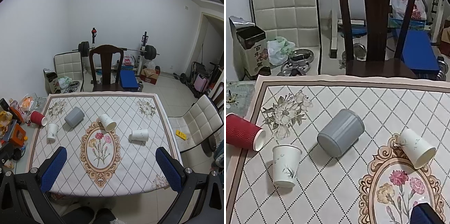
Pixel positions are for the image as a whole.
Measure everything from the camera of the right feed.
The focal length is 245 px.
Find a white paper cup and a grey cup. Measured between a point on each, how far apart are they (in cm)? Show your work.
White paper cup: pixel (284, 165), depth ≈ 56.2 cm
Grey cup: pixel (341, 132), depth ≈ 58.7 cm
Gap in the image plane ≈ 15.3 cm
Depth gap = 58.7 − 56.2 = 2.5 cm
Total distance = √(gap in the image plane² + depth gap²) = √(15.3² + 2.5²) = 15.5 cm
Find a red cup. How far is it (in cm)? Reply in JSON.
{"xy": [241, 131], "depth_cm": 62.1}
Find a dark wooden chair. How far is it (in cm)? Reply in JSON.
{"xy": [376, 21], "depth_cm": 121.9}
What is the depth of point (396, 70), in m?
1.330
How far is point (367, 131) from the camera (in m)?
0.671
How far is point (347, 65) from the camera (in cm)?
140.6
